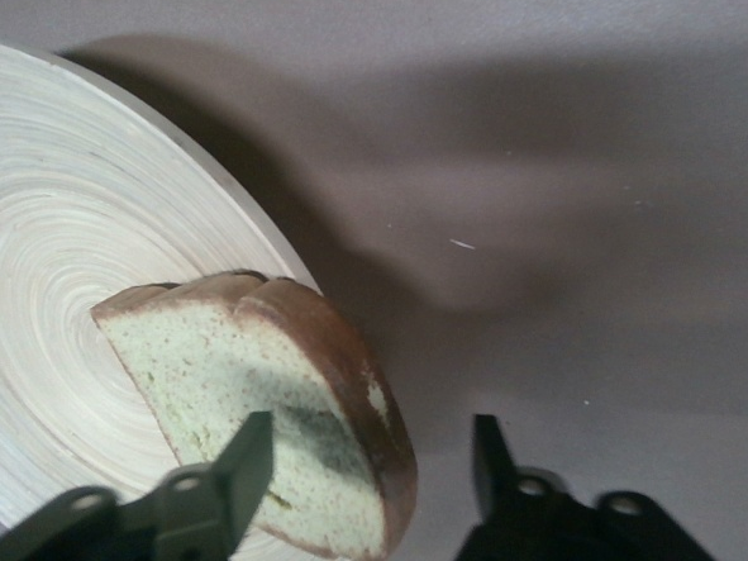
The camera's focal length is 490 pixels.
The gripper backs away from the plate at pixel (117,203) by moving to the right.
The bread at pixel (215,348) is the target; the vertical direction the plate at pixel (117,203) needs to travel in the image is down.
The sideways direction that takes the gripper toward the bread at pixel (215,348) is left.
